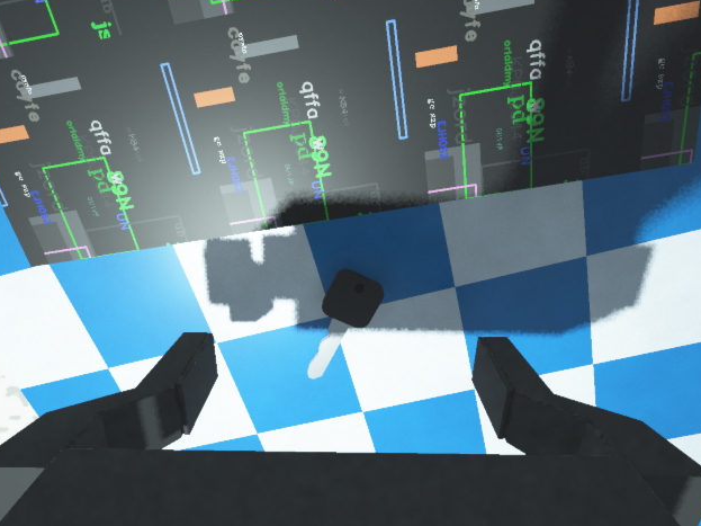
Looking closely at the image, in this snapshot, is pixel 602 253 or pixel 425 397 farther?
pixel 425 397

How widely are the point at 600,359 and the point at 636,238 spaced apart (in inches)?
2.10

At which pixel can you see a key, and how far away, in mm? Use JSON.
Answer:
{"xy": [345, 313], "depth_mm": 156}

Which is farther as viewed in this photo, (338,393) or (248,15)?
(338,393)

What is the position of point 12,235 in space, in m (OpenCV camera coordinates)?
(-0.128, -0.010, 0.149)

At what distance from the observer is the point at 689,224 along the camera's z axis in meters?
0.147

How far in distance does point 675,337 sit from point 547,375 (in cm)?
5.2

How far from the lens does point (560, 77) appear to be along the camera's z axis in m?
0.103

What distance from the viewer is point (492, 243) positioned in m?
0.150

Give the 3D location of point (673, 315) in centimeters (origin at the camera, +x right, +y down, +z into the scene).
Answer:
(12.9, 2.1, 16.0)

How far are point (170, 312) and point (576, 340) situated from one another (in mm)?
167

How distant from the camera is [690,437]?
0.182m

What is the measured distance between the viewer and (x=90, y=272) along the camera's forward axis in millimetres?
154

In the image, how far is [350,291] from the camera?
15.3cm

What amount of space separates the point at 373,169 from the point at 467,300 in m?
0.074

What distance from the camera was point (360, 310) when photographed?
156 millimetres

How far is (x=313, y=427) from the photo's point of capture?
181 millimetres

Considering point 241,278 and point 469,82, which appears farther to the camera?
point 241,278
